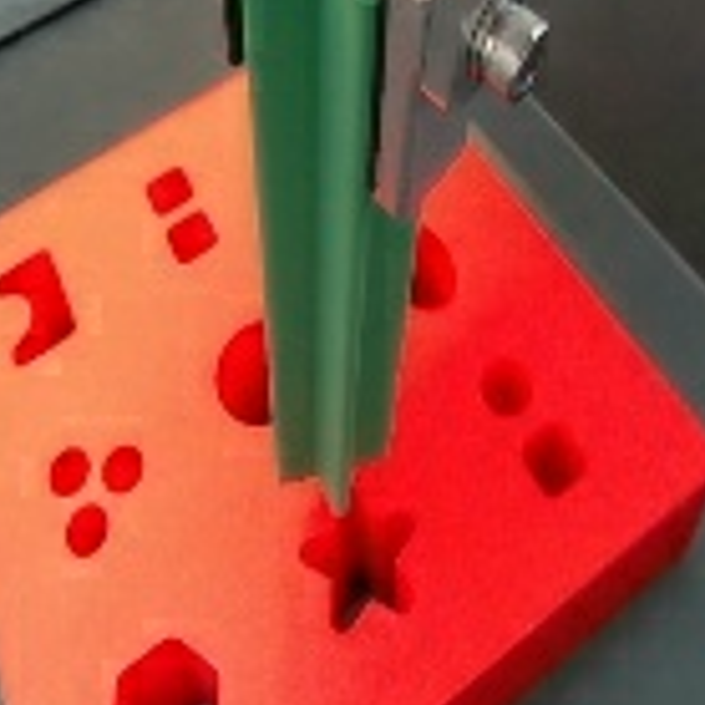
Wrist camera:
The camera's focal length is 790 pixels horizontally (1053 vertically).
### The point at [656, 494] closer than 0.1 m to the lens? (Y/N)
N

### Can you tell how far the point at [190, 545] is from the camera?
0.269 m

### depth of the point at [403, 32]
0.109 m

